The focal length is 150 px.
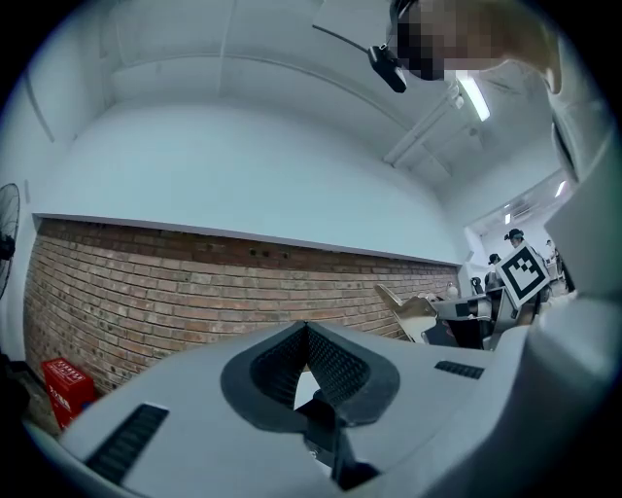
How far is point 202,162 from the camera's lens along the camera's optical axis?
2.436 feet

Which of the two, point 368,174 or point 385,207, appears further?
point 368,174

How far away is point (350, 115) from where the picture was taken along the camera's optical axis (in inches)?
58.80

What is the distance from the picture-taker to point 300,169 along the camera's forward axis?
3.427 feet

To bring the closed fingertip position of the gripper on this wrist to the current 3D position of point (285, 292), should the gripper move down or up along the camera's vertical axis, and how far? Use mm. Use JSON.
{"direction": "down", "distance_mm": 200}

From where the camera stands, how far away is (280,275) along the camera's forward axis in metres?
0.857

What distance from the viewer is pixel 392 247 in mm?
1166

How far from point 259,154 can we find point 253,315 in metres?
1.088

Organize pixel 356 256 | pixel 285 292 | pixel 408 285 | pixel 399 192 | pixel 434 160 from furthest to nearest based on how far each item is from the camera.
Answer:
1. pixel 434 160
2. pixel 399 192
3. pixel 408 285
4. pixel 356 256
5. pixel 285 292

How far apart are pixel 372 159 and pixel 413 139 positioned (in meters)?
0.799

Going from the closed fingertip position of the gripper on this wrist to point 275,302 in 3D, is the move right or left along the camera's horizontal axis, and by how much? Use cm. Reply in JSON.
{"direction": "left", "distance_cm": 20.6}

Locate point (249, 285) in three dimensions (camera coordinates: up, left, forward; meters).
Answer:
(-0.202, 0.341, 0.768)

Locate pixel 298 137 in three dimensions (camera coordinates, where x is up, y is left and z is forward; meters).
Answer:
(1.071, 0.112, 1.203)

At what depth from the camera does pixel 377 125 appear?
5.238 ft

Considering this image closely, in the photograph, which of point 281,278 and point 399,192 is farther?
point 399,192

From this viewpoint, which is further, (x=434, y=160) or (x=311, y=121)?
(x=434, y=160)

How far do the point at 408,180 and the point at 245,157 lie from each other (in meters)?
2.401

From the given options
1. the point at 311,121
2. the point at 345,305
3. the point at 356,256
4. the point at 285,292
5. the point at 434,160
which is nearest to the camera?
the point at 285,292

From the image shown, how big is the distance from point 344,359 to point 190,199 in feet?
3.130

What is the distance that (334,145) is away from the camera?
1.400 m

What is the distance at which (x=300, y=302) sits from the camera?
0.846 metres

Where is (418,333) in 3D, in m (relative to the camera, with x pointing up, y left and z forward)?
(-0.135, -0.173, 0.185)

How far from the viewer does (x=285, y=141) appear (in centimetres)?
110.2

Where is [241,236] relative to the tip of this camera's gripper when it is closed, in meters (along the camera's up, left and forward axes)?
(0.121, 0.384, 0.643)

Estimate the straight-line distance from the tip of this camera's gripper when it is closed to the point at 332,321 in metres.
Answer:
0.882

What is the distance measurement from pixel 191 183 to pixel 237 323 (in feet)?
2.750

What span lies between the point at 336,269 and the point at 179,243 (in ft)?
3.356
